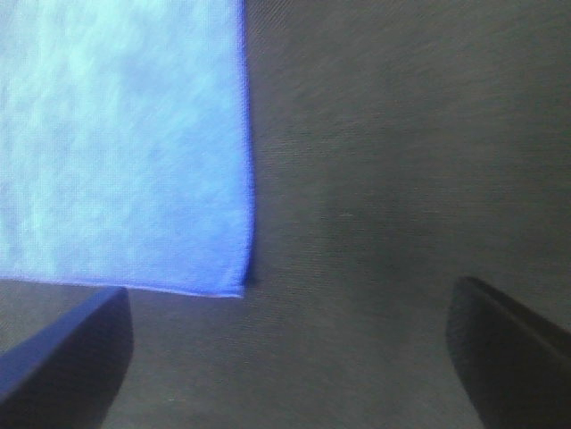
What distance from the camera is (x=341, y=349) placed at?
0.213 m

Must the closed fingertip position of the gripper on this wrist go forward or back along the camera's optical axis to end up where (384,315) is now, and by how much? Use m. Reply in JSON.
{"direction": "forward", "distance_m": 0.086}

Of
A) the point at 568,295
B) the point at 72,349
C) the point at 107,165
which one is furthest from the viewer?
the point at 107,165

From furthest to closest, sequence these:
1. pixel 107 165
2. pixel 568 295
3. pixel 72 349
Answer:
1. pixel 107 165
2. pixel 568 295
3. pixel 72 349

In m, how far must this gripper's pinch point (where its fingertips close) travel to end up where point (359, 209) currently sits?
0.099

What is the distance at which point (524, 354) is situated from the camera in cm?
8.7

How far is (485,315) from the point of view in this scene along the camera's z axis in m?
0.101

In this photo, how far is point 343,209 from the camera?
8.34 inches

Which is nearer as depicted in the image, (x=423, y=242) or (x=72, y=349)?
(x=72, y=349)

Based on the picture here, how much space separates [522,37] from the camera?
18.9 cm

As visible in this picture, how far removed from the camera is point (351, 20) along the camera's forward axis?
211 millimetres

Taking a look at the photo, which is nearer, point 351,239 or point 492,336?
point 492,336

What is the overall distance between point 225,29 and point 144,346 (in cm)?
17.6

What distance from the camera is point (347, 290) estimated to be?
0.694 feet

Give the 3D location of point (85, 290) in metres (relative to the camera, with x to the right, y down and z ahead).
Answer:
(-0.116, 0.053, 0.261)

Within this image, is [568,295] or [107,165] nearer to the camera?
[568,295]

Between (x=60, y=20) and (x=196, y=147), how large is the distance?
115 mm

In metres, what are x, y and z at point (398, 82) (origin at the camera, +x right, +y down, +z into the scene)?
(0.051, -0.053, 0.204)

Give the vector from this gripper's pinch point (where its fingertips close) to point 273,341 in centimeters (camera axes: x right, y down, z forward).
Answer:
(-0.6, 4.0, 10.4)

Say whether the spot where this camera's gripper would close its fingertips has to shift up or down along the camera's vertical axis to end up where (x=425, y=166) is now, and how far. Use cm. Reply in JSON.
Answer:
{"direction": "up", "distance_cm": 4.6}

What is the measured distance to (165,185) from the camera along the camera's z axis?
24.3cm

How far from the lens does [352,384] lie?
0.212 metres

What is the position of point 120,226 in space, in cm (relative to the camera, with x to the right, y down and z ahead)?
(-9.3, 1.5, 25.3)

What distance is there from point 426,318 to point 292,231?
0.240 feet

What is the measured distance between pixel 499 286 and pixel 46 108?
0.259 metres

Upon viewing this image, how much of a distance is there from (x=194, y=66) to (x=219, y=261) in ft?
0.338

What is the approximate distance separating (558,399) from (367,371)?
0.463 feet
